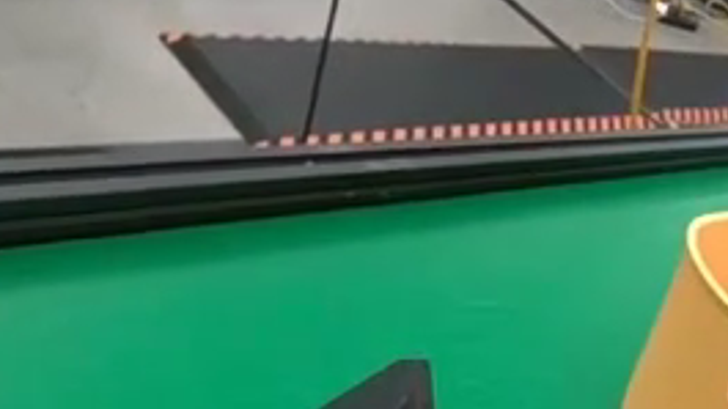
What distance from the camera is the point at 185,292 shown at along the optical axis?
11.64 inches

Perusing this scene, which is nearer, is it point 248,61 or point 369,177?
point 369,177

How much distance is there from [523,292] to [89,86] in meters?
1.759

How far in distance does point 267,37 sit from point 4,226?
2.168 metres

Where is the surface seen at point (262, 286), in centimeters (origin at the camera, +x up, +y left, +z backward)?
(-2.8, 3.2, -30.9)

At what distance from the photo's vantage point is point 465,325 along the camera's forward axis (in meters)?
0.324

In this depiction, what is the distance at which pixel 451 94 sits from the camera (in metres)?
2.467

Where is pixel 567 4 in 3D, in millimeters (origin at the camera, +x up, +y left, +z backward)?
(787, -798, -3455)

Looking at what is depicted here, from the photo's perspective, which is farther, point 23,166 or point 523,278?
point 523,278

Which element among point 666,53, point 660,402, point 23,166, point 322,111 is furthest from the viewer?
point 666,53

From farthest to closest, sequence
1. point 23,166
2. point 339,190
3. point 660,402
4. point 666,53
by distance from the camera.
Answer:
point 666,53 > point 339,190 > point 23,166 > point 660,402

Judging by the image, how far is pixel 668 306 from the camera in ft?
0.858

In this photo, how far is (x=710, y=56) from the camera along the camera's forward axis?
3.582 meters

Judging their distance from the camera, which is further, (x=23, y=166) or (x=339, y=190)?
(x=339, y=190)

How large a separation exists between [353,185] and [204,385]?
119 millimetres

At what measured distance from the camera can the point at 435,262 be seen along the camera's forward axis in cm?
34.9

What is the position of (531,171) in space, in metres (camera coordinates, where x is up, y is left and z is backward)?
(0.016, -0.080, -0.419)

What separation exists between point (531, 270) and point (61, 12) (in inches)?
79.05

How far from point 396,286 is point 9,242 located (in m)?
0.124

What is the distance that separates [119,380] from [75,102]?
1.740 m

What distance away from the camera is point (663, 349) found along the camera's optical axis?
0.262 meters

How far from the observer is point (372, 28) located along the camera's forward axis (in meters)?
2.641

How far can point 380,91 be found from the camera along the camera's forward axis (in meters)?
2.349
